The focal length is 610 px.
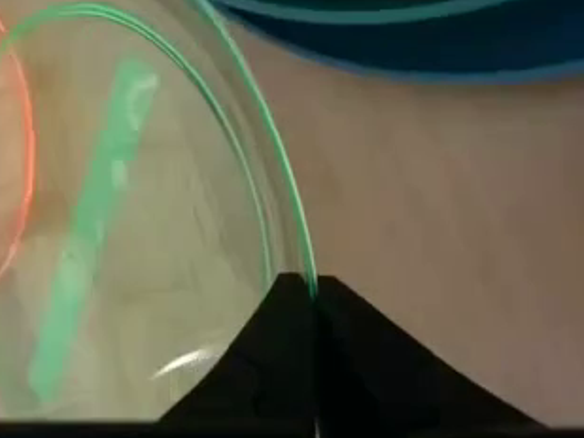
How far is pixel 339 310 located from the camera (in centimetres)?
8.9

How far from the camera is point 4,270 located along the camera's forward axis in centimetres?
26.5

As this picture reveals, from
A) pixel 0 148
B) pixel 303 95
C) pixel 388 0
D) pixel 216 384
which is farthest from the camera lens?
pixel 0 148

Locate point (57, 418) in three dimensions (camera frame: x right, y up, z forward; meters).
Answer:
(-0.100, -0.085, 0.257)

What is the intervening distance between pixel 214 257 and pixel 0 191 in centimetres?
11.4

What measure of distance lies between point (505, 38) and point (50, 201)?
7.27 inches

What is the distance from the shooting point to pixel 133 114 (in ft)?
0.735

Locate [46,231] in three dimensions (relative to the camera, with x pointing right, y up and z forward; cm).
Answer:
(-10.2, -0.5, 25.0)

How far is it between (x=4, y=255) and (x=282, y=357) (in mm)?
228

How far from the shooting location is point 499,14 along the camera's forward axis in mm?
146

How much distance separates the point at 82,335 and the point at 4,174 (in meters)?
0.079

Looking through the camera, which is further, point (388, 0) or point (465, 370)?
point (465, 370)

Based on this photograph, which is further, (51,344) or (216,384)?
(51,344)

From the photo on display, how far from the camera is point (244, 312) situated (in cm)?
20.7

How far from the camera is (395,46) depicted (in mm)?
158

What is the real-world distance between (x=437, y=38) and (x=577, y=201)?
57mm

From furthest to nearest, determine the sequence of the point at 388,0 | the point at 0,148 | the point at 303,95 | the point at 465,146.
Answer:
the point at 0,148 > the point at 303,95 > the point at 465,146 > the point at 388,0

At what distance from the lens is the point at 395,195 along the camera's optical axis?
0.186 meters

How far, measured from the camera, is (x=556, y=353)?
6.67 inches

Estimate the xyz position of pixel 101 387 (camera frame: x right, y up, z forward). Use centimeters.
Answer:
(-7.7, -6.8, 24.2)

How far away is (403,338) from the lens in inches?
3.15

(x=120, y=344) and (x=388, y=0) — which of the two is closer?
(x=388, y=0)
